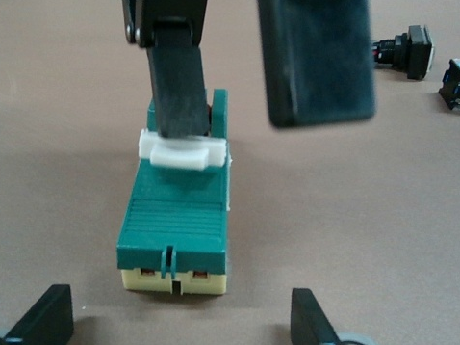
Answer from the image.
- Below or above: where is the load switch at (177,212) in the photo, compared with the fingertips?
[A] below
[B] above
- [B] above
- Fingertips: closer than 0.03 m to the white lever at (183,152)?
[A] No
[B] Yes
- [A] No
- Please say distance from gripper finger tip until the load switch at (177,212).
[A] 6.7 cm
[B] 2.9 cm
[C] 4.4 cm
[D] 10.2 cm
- [C] 4.4 cm
